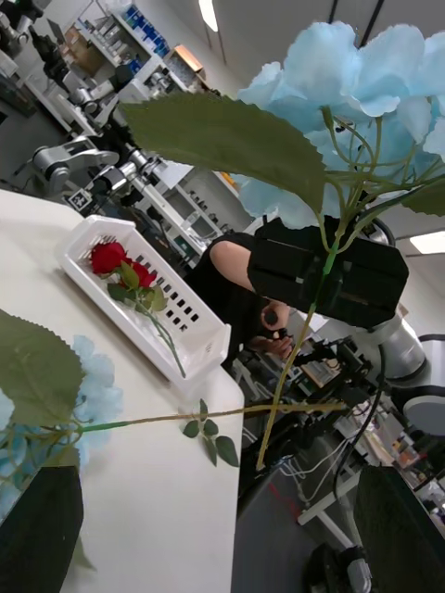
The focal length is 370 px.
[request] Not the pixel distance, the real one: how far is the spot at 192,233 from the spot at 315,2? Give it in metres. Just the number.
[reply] 2.607
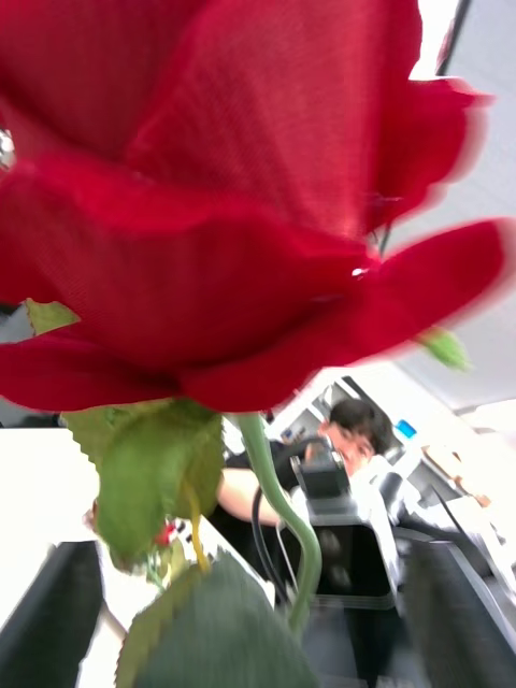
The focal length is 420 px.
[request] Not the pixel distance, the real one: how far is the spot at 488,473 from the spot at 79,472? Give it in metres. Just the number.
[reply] 5.644
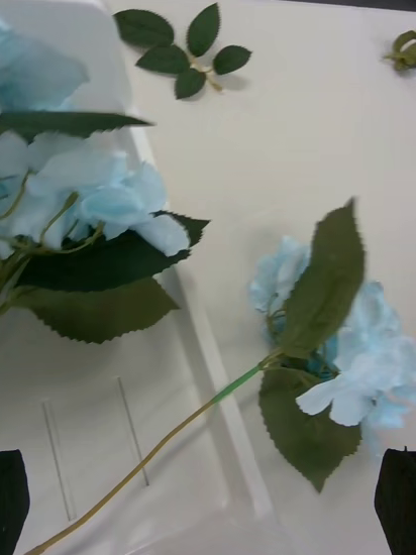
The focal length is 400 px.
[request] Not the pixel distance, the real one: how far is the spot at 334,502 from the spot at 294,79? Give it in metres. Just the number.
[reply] 0.450
